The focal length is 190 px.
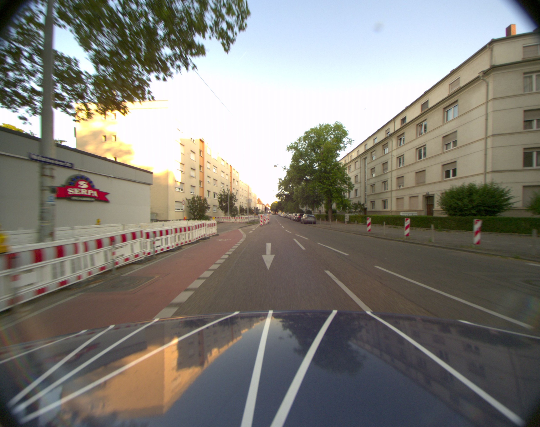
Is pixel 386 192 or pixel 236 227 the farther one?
pixel 386 192

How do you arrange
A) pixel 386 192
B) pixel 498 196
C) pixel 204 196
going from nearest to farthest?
1. pixel 498 196
2. pixel 386 192
3. pixel 204 196

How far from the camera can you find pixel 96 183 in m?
9.68

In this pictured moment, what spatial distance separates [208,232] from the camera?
13140 mm

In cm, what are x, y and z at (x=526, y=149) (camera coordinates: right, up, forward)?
(2048, 526, 1517)

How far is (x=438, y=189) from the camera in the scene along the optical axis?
2083 cm

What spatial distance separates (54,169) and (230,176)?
45411mm

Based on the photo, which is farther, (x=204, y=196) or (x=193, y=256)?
(x=204, y=196)

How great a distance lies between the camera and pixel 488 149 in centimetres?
1600

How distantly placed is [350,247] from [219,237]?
9.50 m

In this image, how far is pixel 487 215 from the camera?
45.0 ft

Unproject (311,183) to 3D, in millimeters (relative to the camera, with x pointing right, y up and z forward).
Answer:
(7350, 5881, 34454)

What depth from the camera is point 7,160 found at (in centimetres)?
656

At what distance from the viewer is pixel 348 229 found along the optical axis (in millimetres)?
18506

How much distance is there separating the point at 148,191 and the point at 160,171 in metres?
12.6

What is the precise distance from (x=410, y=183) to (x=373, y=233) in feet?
51.3

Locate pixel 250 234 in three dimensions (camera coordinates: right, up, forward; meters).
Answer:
(-1.82, -1.60, 16.38)

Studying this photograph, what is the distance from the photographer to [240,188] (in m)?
72.8

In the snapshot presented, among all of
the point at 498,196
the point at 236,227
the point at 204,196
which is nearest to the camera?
the point at 498,196

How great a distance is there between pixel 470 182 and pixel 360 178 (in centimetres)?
2252

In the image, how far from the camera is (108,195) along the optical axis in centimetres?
1024

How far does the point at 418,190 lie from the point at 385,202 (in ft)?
25.6

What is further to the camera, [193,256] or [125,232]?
[125,232]
